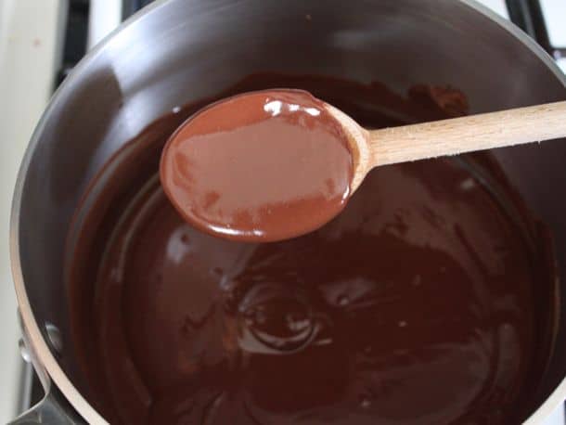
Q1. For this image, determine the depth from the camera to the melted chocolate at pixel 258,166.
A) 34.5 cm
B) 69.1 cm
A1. A

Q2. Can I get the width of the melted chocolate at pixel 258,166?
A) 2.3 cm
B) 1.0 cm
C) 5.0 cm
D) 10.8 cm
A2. C

